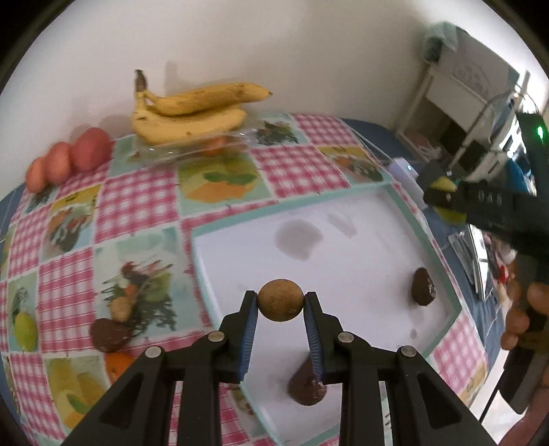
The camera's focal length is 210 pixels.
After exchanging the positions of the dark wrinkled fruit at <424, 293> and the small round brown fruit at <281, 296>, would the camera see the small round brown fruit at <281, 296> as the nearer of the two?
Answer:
no
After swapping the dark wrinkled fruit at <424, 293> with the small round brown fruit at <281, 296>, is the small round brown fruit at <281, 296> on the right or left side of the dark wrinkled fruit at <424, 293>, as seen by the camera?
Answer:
right
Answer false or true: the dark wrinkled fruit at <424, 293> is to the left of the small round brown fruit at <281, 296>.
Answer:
false
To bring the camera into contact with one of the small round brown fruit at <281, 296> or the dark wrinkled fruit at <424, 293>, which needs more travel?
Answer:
the dark wrinkled fruit
